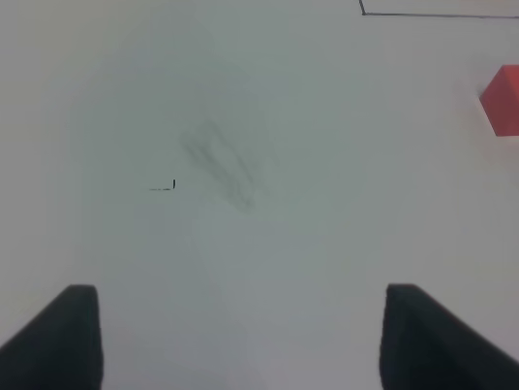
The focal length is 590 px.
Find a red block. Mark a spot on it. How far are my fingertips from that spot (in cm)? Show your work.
Where the fingertips would meet: at (248, 304), depth ≈ 12.4 cm
Red block: at (509, 98), depth ≈ 46.3 cm
Ahead = object depth − fingertip depth = 46.3 − 12.4 = 33.9 cm
Right of the fingertips ≈ 21.3 cm
Down from the fingertips ≈ -7.9 cm
Total distance = √(ahead² + right² + down²) = √(33.9² + 21.3² + (-7.9)²) = 40.8 cm
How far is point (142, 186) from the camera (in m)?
0.423
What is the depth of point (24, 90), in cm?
46.7
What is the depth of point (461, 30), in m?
0.554
